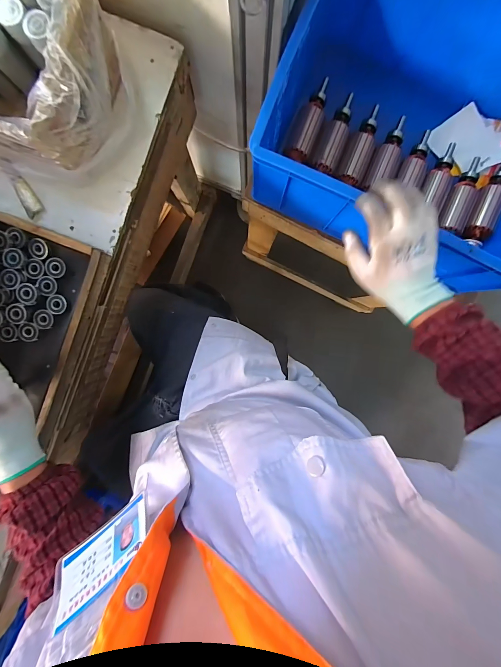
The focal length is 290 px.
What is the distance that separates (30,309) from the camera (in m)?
0.454

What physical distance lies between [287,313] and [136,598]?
102.3cm

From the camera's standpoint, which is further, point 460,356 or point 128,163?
point 128,163

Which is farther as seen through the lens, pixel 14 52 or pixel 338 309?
pixel 338 309

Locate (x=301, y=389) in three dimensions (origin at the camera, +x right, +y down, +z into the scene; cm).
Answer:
(6.5, 7.2, 37.4)

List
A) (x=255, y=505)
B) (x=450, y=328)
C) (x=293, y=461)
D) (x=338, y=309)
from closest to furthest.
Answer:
(x=255, y=505) → (x=293, y=461) → (x=450, y=328) → (x=338, y=309)

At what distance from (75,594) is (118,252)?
0.447 meters

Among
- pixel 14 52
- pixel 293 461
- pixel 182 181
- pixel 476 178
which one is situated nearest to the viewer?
pixel 293 461

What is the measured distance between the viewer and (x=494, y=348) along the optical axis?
337 mm

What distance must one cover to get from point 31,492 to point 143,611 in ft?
0.855

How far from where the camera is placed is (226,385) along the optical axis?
48.1 centimetres

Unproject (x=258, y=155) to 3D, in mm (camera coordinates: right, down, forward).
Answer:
(12, -253, 416)

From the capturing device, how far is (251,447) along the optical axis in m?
0.249

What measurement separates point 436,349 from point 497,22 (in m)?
0.528

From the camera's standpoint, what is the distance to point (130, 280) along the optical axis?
574 millimetres

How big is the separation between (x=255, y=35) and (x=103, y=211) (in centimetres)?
34.2

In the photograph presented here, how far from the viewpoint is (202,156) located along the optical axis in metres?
0.874

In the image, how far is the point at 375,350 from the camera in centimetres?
115.7

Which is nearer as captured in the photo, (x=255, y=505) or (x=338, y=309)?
(x=255, y=505)

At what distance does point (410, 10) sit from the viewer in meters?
0.470

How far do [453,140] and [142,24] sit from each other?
1.904ft

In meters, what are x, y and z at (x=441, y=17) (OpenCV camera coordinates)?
(0.306, -0.507, 0.468)

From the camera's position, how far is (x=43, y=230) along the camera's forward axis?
44.7 centimetres
